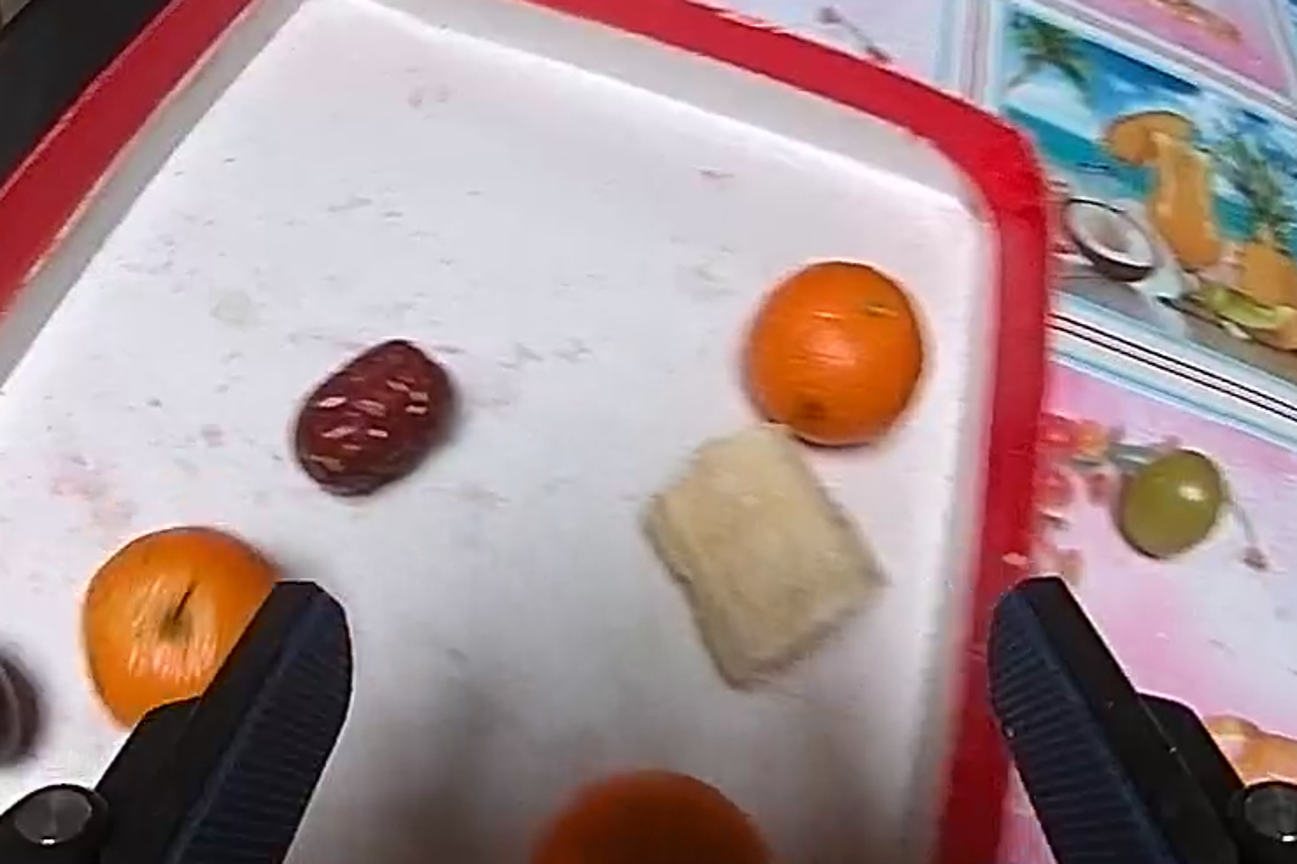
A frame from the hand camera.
If the orange at (831, 360) is tapped gently on its left side as the camera sees it, so it shifts a bit, are the wrinkled dark red date at (384, 407) and the orange at (831, 360) further apart or closer together afterwards?
further apart
Picture this frame reflected across its horizontal center line. On which side of the wrinkled dark red date at (384, 407), left or right, does the orange at (831, 360) land?
right
